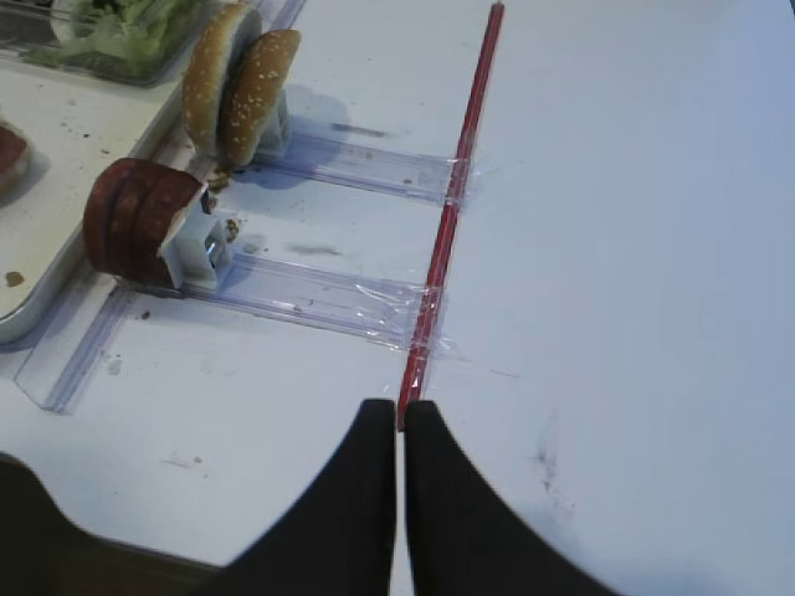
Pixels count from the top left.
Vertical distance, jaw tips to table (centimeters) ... 16.8
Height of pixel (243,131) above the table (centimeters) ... 5.4
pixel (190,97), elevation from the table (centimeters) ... 6.5
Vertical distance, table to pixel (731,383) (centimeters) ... 0.0
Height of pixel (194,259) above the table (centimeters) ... 3.1
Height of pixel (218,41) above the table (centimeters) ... 9.0
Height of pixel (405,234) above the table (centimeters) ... 0.0
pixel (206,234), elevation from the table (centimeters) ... 4.4
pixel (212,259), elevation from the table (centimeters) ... 2.6
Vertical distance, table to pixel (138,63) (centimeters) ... 1.9
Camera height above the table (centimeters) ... 28.4
